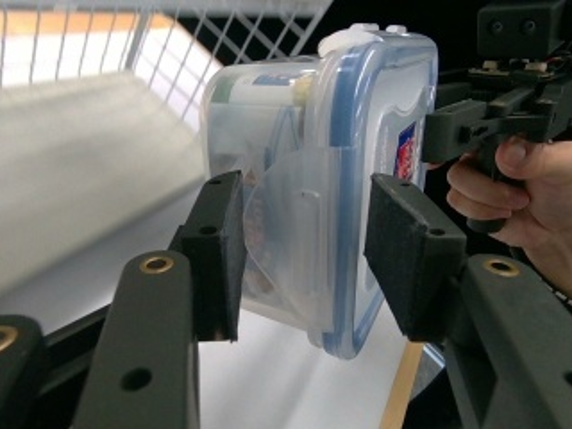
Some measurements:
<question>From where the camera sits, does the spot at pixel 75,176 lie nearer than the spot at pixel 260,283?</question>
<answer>No</answer>
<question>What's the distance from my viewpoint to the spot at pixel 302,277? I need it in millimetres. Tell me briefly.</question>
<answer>Looks like 134 mm.</answer>
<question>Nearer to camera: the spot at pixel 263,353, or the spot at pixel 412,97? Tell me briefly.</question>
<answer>The spot at pixel 412,97.</answer>
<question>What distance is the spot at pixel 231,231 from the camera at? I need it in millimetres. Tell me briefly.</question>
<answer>It's 92 mm away.</answer>
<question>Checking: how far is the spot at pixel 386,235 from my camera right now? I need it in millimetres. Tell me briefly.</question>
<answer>That's 96 mm.</answer>
